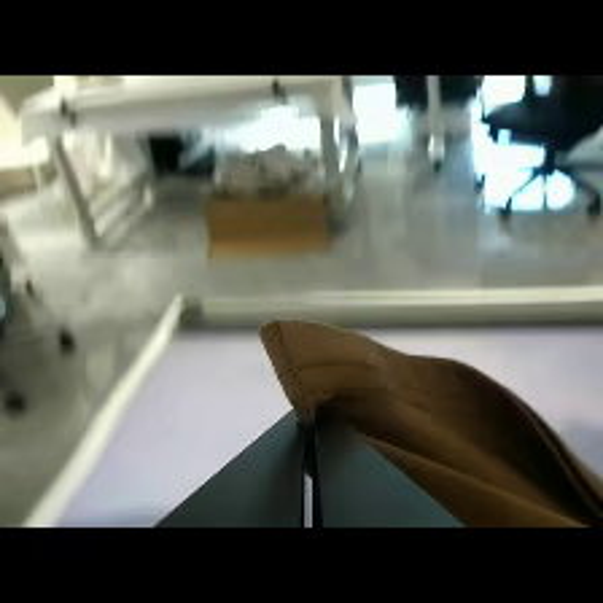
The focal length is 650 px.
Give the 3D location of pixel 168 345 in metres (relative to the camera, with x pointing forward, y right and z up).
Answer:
(1.181, -0.206, -0.061)

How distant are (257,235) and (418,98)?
1471 mm

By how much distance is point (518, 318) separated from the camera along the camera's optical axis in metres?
1.03

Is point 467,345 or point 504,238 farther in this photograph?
point 504,238

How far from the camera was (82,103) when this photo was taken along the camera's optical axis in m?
2.57

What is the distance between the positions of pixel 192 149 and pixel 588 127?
2221 millimetres

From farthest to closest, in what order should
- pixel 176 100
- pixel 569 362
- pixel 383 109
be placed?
pixel 383 109, pixel 176 100, pixel 569 362

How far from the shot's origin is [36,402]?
2.19 m

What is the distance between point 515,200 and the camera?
3.01 m

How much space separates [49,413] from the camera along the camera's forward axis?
213.6 cm

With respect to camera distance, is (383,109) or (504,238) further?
(383,109)

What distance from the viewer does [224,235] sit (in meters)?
3.04

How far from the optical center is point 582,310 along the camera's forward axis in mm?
1013

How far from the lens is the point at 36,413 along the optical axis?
2145 millimetres

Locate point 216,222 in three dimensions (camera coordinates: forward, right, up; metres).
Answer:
(3.009, -0.300, 0.421)

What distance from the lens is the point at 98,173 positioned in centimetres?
372.0

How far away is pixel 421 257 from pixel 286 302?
5.320ft

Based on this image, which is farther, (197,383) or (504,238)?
(504,238)

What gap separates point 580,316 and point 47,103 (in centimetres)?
228.1

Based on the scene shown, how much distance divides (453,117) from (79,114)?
2.20 m

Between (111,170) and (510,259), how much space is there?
7.620ft

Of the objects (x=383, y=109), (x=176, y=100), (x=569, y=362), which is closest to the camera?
(x=569, y=362)

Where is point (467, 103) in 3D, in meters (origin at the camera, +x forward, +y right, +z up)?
(3.585, 1.030, 1.160)
